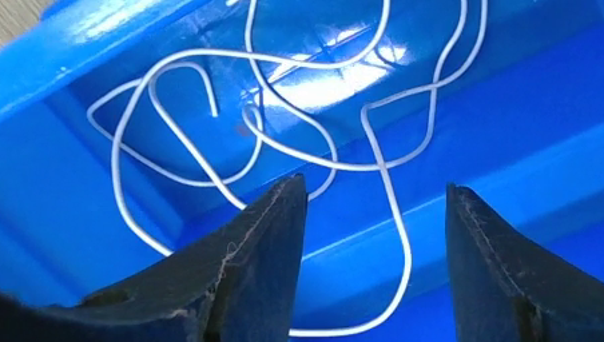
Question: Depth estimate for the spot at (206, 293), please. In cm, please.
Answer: 7.9

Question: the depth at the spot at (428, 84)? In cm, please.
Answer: 20.1

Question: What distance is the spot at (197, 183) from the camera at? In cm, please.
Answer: 22.8

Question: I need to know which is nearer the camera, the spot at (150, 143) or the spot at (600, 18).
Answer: spot at (600, 18)

